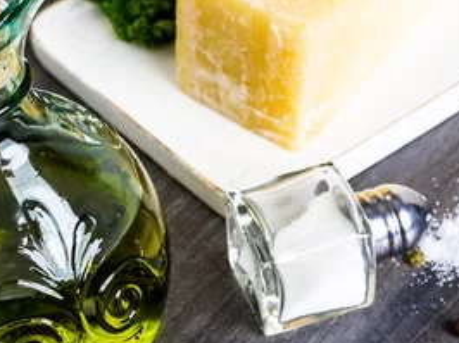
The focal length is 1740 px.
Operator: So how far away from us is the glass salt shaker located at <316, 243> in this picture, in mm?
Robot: 501 mm.
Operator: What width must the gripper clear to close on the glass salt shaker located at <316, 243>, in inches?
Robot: 1.7 in.
